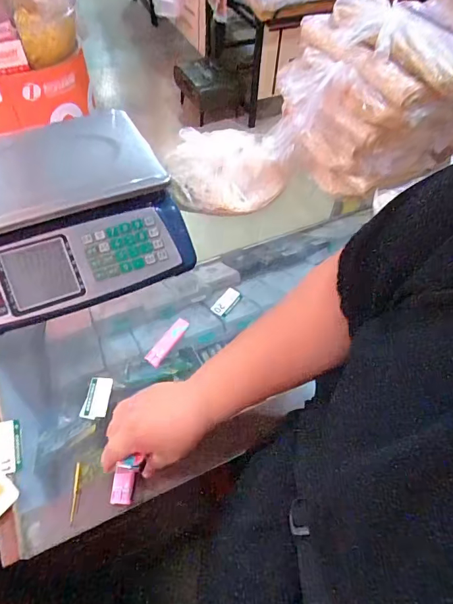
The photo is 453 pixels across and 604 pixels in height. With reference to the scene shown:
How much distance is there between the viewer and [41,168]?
2.167ft

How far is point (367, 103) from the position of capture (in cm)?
63.9

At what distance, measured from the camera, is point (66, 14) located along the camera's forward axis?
1.733 metres

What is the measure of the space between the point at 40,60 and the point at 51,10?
290mm

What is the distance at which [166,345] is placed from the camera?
57.0cm

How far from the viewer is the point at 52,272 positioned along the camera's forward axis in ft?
1.883

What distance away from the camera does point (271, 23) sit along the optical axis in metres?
2.300

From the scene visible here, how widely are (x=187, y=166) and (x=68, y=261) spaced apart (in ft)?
1.018

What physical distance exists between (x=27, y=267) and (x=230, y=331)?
15.90 inches

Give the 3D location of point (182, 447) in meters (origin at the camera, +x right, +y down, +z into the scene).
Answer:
(-0.048, 0.158, 0.423)

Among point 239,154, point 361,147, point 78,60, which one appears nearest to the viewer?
point 361,147

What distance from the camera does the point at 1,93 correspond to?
163.4cm

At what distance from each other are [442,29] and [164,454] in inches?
31.95

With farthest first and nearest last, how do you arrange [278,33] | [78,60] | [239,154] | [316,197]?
[278,33]
[78,60]
[316,197]
[239,154]

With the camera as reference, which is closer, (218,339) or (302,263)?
(218,339)

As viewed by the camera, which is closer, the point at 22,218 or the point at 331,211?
the point at 22,218

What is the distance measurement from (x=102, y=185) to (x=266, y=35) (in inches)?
85.78

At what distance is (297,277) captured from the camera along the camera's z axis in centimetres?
98.4

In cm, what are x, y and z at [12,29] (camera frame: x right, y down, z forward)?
(-83.2, -106.1, 152.4)

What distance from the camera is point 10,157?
2.114 feet

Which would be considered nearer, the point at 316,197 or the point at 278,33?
the point at 316,197

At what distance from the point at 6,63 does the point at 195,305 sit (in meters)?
1.434

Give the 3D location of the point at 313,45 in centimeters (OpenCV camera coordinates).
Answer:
(16.0, -47.1, 71.8)
